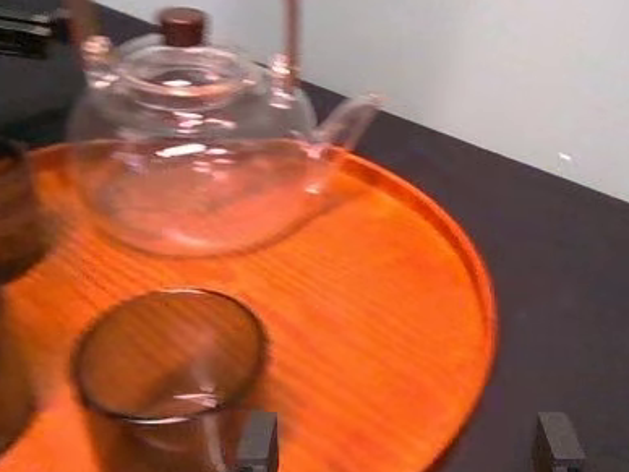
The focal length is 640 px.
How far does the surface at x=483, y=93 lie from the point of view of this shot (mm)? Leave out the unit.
497

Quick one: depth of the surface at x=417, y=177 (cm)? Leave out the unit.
46.3

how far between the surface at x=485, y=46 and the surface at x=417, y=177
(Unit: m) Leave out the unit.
0.119

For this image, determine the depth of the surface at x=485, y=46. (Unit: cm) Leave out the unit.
48.0

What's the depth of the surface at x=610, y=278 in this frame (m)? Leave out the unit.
0.363

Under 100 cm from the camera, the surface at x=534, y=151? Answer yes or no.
yes

